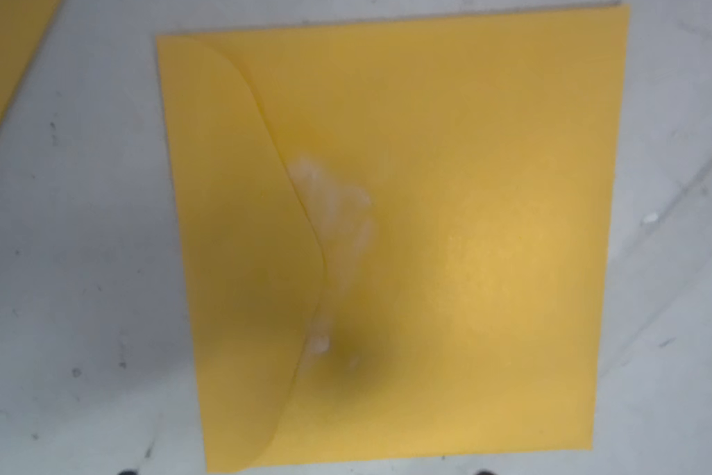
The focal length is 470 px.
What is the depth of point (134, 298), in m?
0.126
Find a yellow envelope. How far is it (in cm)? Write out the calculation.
Position in the image: (391, 242)
Edges: (392, 22), (422, 456)
Size in the image = √((422 − 392)² + (456 − 22)²) = 435 px
True size ≈ 11.0 cm
Distance = focal length × true size ÷ size in the image = 470 × 11.0 ÷ 435 = 11.9 cm
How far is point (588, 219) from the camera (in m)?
0.119
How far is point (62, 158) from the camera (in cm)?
11.8
